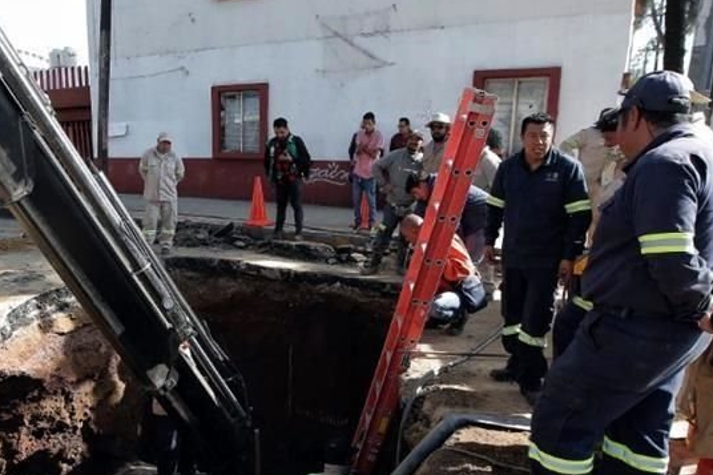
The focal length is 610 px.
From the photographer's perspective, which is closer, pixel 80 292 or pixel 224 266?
pixel 80 292

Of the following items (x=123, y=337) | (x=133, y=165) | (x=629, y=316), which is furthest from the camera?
(x=133, y=165)

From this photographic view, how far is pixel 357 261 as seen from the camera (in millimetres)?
7523

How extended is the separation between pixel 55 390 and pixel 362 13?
877 cm

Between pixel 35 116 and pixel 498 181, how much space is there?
2.93 m

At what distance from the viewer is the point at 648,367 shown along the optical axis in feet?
7.55

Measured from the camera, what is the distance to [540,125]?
3987 millimetres

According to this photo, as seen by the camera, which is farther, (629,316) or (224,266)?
(224,266)

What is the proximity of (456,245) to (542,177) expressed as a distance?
4.12 ft

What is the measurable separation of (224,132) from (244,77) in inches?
47.1

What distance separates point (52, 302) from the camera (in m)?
5.18

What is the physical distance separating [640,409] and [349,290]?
13.6 feet

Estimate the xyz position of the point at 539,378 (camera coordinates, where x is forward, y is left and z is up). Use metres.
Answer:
(4.18, -1.17, -0.94)

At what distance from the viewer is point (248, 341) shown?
6864 mm

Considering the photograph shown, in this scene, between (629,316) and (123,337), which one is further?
(123,337)

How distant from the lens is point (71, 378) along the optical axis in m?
5.04

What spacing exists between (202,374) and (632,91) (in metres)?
2.92

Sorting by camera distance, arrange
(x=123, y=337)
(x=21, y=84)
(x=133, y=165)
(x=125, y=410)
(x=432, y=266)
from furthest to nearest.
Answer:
(x=133, y=165) → (x=125, y=410) → (x=432, y=266) → (x=123, y=337) → (x=21, y=84)

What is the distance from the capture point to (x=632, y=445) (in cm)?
250

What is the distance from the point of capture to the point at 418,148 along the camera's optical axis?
723cm

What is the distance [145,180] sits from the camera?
7.90 metres

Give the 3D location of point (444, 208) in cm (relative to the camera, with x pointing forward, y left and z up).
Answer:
(424, -56, 18)

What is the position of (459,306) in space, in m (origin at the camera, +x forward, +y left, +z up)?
(5.25, -0.82, -0.59)
